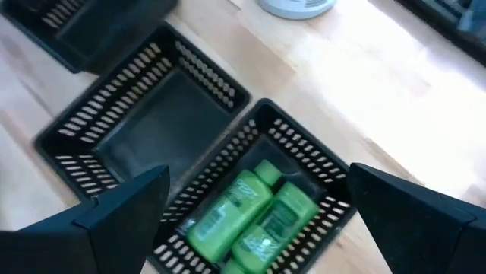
Prompt: How far does the hand have to reach forward to get level with the green bottle at pixel <245, 198>?
Response: 8 cm

Prompt: vertical offset, wrist-cam image, gripper line to the green bottle at pixel <245, 198>
Response: 7 cm down

